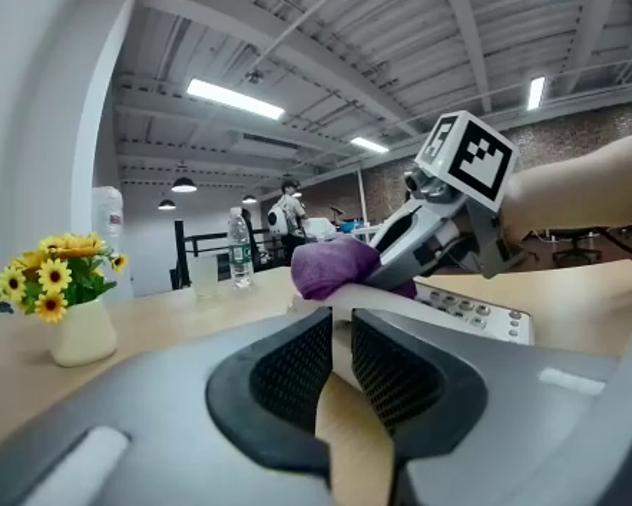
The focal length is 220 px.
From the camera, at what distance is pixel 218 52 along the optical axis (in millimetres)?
1772

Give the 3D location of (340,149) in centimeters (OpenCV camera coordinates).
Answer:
(55.5, -243.1, 467.9)

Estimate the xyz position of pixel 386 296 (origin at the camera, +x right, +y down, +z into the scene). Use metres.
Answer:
(0.054, 0.035, 0.164)

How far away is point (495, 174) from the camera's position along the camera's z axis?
132mm

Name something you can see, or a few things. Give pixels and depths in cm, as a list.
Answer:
- phone (480, 308): 18.7 cm

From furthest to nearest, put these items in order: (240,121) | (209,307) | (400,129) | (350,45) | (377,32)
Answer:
1. (400,129)
2. (240,121)
3. (350,45)
4. (377,32)
5. (209,307)

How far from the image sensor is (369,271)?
20.6cm

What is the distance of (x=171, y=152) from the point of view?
3.910 metres

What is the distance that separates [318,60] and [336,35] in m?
0.428

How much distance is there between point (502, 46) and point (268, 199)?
5.644 metres

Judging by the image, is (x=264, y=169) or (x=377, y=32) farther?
(x=264, y=169)

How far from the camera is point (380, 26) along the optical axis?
5.089 feet

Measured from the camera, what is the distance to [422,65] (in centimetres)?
213.4

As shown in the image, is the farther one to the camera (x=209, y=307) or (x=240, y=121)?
(x=240, y=121)

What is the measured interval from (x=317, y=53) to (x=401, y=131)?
10.302ft

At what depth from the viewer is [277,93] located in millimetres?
2745

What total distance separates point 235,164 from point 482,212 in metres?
5.558

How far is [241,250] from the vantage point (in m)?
0.624
